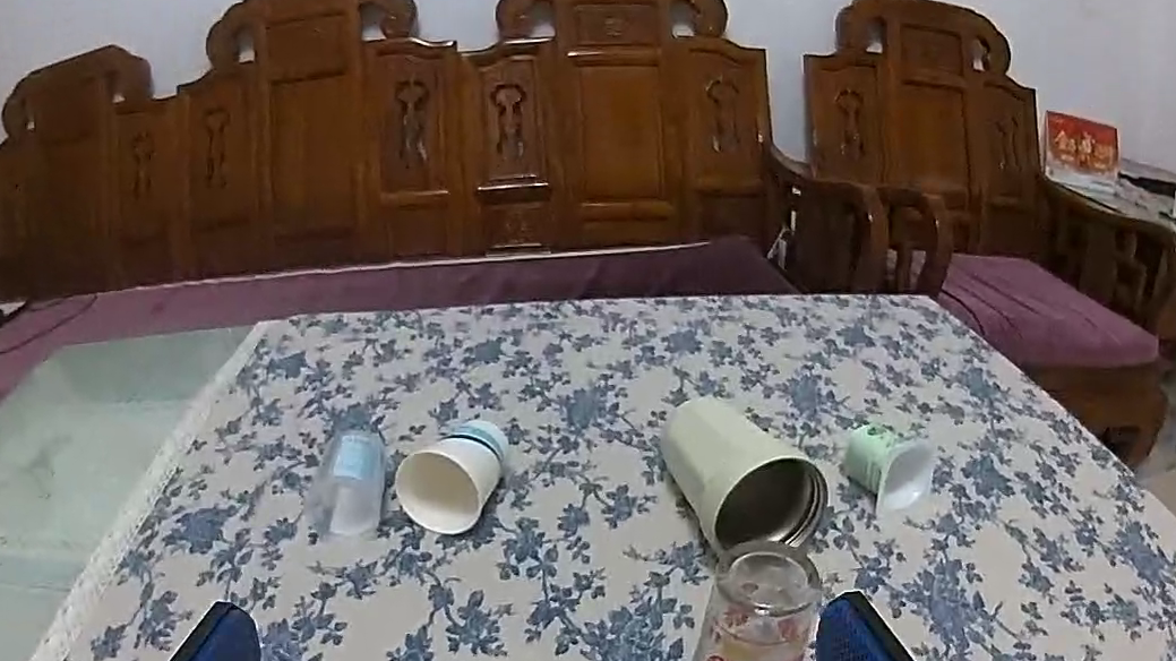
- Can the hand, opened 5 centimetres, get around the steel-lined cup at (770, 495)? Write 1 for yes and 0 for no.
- 0
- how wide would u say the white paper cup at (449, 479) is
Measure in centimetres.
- About 6.2 centimetres
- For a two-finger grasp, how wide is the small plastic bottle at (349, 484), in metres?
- About 0.053 metres
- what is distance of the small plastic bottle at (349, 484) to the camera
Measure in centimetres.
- About 50.5 centimetres
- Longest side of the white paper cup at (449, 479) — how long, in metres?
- About 0.096 metres
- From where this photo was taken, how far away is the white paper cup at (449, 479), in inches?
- About 20.1 inches
